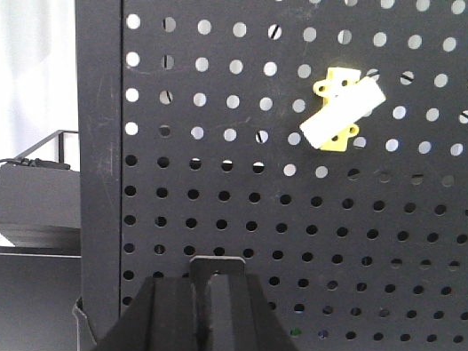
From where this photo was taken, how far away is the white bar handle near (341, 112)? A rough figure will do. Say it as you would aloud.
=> Nineteen centimetres
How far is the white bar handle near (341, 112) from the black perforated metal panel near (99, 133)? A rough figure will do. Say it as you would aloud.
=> Eleven centimetres
